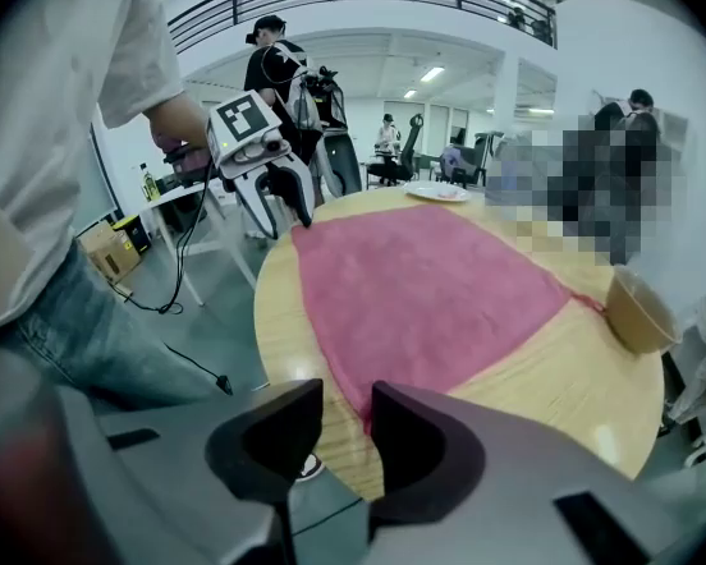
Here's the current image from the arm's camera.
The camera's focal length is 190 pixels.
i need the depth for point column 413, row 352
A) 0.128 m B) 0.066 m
A
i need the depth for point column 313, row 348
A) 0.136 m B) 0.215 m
A
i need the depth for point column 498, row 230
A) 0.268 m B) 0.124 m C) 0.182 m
A
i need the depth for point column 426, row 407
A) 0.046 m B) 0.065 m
B
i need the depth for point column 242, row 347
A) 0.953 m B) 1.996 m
A
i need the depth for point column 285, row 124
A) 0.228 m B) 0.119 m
A
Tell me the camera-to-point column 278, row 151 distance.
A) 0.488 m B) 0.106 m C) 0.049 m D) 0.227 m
D
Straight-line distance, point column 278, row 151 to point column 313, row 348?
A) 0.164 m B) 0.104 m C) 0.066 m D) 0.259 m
D
